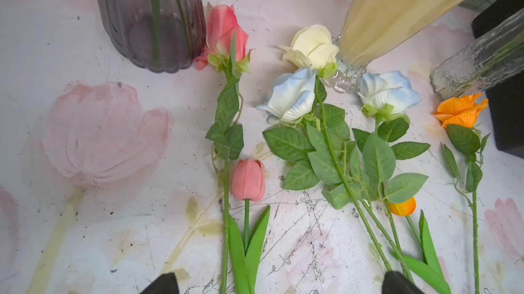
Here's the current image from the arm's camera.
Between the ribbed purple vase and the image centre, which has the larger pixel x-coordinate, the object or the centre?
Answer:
The centre.
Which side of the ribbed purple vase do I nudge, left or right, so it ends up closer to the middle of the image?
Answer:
Left.
